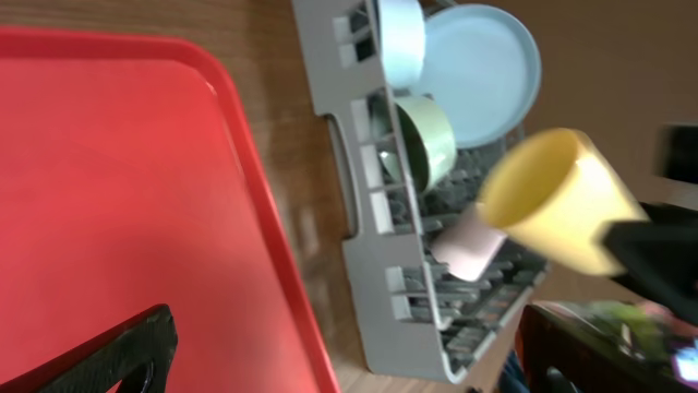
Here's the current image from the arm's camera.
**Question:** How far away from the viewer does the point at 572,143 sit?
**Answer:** 20.8 cm.

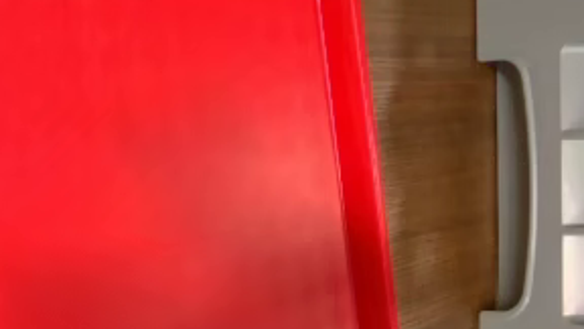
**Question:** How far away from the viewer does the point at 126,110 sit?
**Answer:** 26.5 cm.

